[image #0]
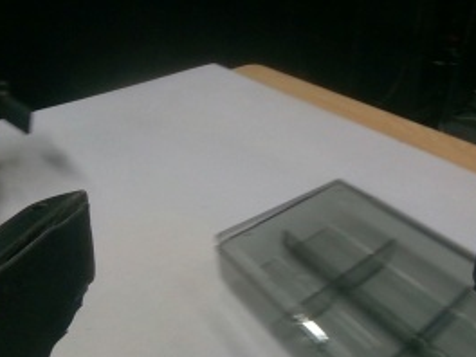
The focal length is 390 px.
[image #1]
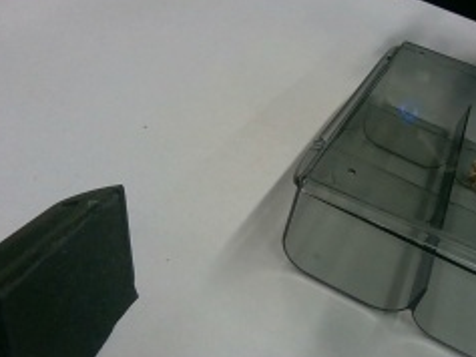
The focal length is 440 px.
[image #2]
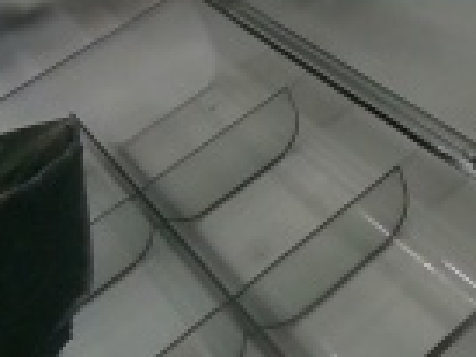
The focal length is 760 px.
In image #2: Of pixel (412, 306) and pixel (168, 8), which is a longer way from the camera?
pixel (168, 8)

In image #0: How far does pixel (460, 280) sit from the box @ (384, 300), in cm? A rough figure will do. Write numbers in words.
six centimetres

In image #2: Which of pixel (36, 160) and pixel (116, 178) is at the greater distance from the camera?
pixel (116, 178)

